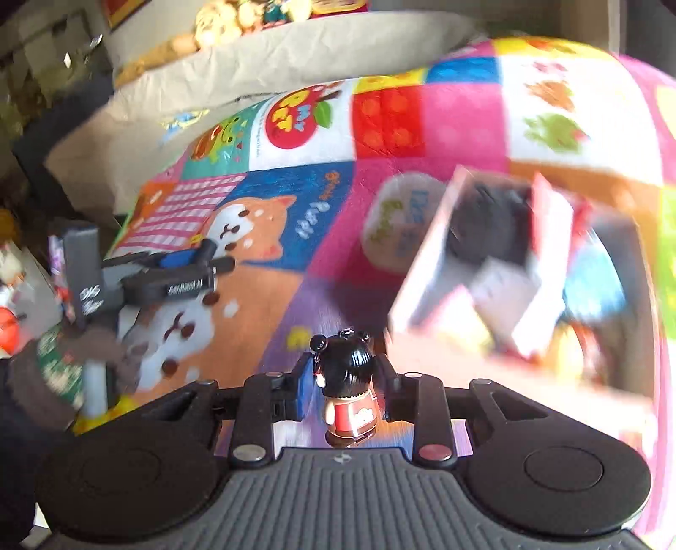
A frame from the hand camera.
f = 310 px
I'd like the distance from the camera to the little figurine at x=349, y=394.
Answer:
About 0.13m.
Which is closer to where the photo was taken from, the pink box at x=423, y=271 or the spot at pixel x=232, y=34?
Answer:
The pink box at x=423, y=271.
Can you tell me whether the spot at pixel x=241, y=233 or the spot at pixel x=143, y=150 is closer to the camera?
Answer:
The spot at pixel x=241, y=233.
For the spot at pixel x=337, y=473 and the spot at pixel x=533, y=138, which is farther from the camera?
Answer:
The spot at pixel x=533, y=138.
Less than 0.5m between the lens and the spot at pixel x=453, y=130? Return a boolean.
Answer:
True
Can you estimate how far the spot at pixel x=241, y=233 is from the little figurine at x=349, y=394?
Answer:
About 0.32m.
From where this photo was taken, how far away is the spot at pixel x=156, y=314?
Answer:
About 0.33m.
